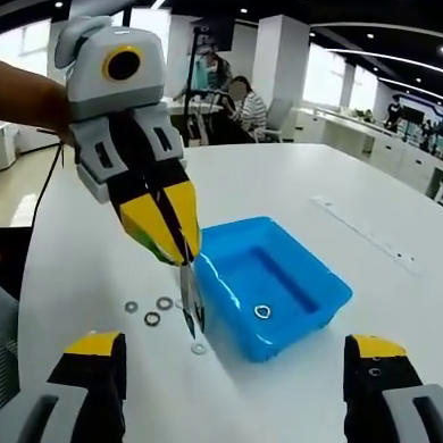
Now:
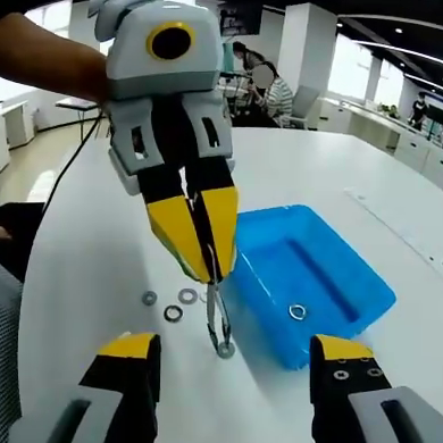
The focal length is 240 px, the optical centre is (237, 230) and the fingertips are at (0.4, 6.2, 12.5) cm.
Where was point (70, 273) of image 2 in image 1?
[63, 289]
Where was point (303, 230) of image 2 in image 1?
[267, 239]
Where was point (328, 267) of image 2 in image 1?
[290, 270]
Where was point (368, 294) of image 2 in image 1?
[327, 292]
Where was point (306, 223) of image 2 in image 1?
[268, 232]
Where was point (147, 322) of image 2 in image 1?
[129, 327]
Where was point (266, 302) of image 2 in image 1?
[233, 305]
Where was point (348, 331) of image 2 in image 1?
[310, 325]
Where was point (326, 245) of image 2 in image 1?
[287, 251]
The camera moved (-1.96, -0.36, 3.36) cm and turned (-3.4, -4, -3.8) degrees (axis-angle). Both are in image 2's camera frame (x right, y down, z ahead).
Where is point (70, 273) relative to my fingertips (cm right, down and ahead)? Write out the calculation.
In image 1: (63, 289)
Lens distortion: too large to triangulate
Depth by eye ≈ 22.4 cm
Right of the camera ≈ -19.1 cm
Down from the camera ≈ 4.9 cm
Offset = (right, down, depth) − fingertips = (-19.1, 4.9, 22.4) − (0.4, 6.2, 12.5) = (-19.5, -1.3, 9.9) cm
Between the fingers? no
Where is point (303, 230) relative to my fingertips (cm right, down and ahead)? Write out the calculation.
In image 1: (267, 239)
Lens distortion: too large to triangulate
Depth by eye ≈ 29.8 cm
Right of the camera ≈ 8.4 cm
Down from the camera ≈ 0.0 cm
Offset = (right, down, depth) − fingertips = (8.4, 0.0, 29.8) − (0.4, 6.2, 12.5) = (8.0, -6.2, 17.3) cm
Between the fingers? no
